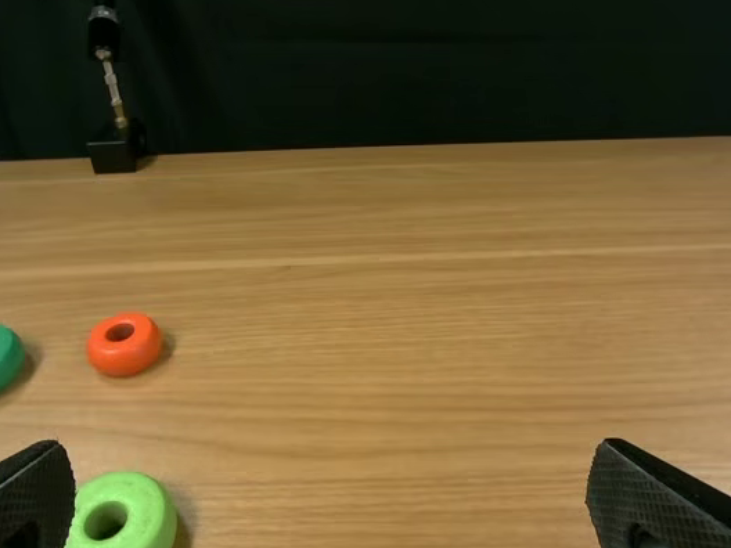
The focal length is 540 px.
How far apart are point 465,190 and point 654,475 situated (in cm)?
45.4

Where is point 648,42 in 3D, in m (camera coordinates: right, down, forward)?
(0.325, -0.267, 0.638)

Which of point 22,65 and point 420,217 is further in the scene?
point 22,65

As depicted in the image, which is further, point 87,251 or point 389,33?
point 389,33

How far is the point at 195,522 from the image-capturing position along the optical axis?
0.777 feet

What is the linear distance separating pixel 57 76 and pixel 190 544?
2.021 feet

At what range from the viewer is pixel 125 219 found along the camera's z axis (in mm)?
473

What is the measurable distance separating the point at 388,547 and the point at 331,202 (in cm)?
32.6

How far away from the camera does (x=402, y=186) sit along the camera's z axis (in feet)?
1.72

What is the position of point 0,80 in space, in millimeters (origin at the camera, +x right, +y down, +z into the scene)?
(-450, -239, 627)

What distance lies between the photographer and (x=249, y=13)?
60.9 centimetres

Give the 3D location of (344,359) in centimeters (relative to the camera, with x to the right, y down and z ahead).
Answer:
(-1.3, 5.1, 32.6)

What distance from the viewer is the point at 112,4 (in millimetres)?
550

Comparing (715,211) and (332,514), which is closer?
(332,514)

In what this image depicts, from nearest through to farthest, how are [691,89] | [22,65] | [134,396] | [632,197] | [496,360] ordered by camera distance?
[134,396]
[496,360]
[632,197]
[22,65]
[691,89]

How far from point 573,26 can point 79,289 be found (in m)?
0.59

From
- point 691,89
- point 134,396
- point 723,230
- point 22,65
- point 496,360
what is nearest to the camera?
point 134,396

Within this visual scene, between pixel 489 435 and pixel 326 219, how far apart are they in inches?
9.89

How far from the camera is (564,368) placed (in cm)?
32.1

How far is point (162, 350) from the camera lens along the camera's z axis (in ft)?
1.08

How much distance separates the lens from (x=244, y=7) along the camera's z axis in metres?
0.60

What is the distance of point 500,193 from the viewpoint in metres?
0.51

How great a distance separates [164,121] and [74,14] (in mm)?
152
